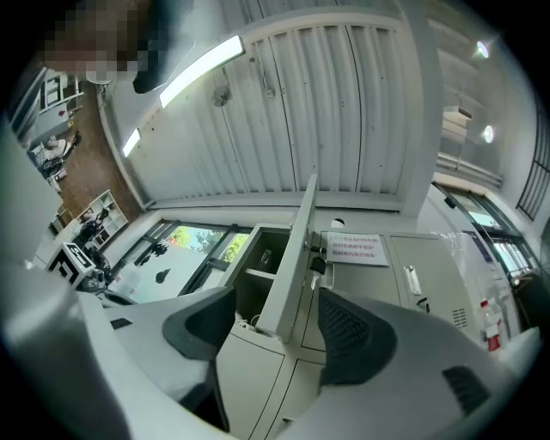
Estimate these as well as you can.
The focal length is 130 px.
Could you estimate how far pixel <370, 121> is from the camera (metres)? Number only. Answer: 0.88
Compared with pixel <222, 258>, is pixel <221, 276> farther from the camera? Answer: No
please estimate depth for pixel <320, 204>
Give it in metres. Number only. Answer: 1.44
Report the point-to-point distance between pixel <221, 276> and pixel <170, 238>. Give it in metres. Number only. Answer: 1.76
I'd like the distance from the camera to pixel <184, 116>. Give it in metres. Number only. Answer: 1.36
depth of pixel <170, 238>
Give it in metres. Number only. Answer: 2.22
